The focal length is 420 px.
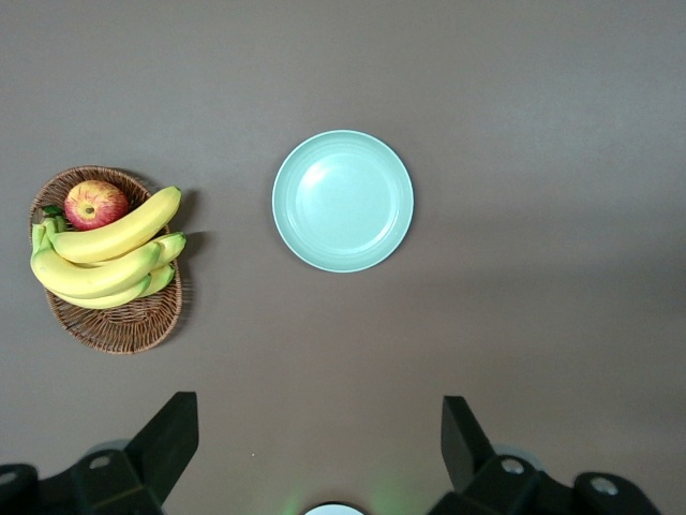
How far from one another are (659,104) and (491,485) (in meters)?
0.687

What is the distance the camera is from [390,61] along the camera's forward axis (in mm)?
570

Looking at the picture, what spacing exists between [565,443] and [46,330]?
860 mm

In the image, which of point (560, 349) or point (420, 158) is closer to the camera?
point (420, 158)

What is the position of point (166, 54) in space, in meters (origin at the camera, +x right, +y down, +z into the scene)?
(-0.249, -0.288, 0.571)

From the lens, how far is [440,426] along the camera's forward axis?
2.226ft

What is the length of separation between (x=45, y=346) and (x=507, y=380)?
74.1 centimetres

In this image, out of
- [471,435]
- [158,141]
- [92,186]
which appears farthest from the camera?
[158,141]

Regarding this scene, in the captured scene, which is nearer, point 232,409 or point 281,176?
point 281,176

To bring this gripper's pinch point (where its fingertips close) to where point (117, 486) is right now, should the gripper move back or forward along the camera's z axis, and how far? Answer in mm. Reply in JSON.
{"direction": "back", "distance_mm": 72}

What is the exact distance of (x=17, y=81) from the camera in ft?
1.900

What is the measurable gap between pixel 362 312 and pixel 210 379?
269 millimetres

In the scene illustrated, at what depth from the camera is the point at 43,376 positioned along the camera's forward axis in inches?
26.32

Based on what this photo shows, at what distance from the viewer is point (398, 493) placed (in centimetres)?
70.5

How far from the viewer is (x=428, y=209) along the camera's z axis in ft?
2.001

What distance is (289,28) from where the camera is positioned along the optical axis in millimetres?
563

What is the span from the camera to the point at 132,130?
591mm

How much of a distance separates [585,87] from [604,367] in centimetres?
42.6

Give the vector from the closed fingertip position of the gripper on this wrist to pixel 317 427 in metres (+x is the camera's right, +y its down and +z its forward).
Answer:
(-0.037, 0.210, 0.518)

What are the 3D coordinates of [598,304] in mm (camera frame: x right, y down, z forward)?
(389, 65, 636)

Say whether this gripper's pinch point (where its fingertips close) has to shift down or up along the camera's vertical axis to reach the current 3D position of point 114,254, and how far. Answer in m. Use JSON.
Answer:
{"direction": "up", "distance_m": 0.072}

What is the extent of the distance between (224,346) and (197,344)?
4.3cm

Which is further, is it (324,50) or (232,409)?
(232,409)

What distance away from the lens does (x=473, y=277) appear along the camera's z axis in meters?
0.629

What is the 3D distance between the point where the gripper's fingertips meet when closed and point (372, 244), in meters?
0.461

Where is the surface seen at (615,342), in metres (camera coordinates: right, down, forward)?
(0.424, 0.127, 0.648)

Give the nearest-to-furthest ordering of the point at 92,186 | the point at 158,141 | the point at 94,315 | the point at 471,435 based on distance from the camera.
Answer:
the point at 471,435 < the point at 92,186 < the point at 158,141 < the point at 94,315
